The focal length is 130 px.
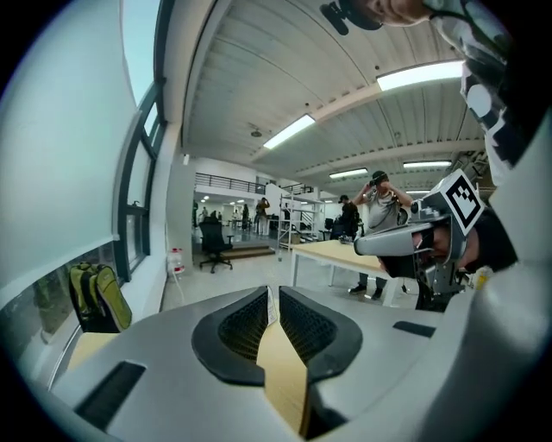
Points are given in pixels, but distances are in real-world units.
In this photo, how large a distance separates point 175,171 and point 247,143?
1.822 meters

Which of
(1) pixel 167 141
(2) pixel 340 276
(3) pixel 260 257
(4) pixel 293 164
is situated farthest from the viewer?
(4) pixel 293 164

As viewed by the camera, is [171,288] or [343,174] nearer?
[171,288]

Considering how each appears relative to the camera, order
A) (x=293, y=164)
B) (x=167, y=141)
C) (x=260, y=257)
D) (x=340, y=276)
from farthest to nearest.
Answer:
(x=293, y=164), (x=260, y=257), (x=340, y=276), (x=167, y=141)

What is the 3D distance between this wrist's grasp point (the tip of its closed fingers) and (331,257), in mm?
984

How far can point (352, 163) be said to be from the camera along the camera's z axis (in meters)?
3.025

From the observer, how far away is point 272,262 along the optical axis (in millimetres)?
2906

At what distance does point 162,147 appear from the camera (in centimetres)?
146.4

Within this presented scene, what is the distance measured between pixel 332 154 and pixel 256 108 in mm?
2275

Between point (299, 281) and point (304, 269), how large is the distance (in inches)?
21.51

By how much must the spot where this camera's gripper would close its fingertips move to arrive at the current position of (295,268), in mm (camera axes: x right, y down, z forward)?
(200, 405, 1178)

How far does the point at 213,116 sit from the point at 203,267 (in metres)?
2.798

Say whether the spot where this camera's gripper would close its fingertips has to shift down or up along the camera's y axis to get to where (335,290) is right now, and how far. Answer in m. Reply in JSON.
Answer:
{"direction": "down", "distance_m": 0.930}

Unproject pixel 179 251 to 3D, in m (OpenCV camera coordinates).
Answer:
(-1.399, 0.415, 1.646)

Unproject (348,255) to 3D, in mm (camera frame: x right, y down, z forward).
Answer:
(608, 271, 987)

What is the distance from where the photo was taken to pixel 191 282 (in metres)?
1.622

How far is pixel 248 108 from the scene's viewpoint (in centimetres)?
169.9

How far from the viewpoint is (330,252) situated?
43.42 inches

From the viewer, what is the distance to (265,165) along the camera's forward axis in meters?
3.853

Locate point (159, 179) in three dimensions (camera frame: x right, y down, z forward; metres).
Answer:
(-1.696, -0.655, 1.498)

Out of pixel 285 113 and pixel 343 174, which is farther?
pixel 343 174

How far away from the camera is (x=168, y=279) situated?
4.962 ft

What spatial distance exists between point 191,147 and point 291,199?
10.434 ft

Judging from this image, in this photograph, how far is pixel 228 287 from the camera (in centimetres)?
166.2

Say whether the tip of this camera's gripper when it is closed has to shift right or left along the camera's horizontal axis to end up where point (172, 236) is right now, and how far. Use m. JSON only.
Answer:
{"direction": "left", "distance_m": 1.547}

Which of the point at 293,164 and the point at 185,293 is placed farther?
the point at 293,164

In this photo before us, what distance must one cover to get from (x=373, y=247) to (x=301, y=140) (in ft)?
10.252
